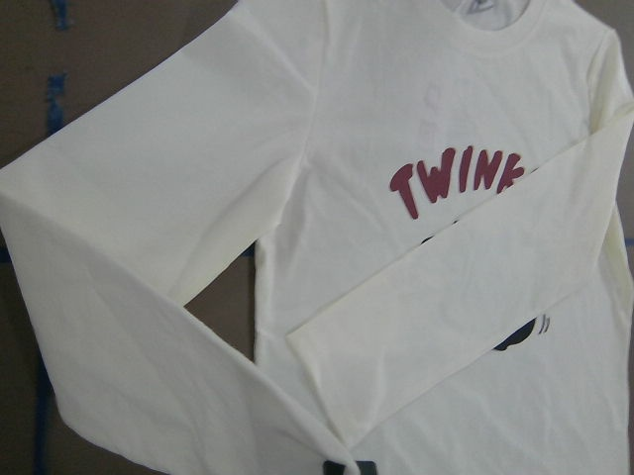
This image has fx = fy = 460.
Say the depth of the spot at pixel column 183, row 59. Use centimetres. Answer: 31 centimetres
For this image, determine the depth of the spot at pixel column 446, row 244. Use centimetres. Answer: 41 centimetres
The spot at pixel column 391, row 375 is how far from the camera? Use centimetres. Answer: 38 centimetres
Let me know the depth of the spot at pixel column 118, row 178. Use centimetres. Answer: 29 centimetres
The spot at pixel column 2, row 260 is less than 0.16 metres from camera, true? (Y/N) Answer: N
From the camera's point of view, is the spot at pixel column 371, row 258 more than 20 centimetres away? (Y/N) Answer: Y
